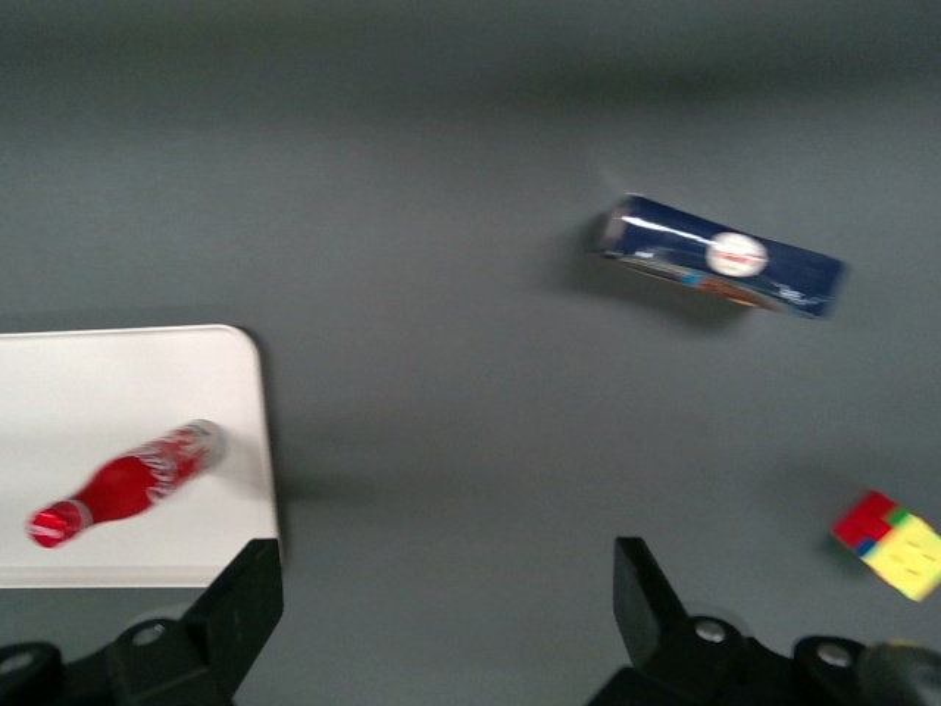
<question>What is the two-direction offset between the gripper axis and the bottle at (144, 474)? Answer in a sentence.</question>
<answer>The in-plane displacement from the gripper axis to the bottle at (144, 474) amounts to 25.7 cm to the left and 8.0 cm down.</answer>
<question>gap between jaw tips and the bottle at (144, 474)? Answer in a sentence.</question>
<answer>Measured at the fingertips, my distance to the bottle at (144, 474) is 39.1 cm.</answer>
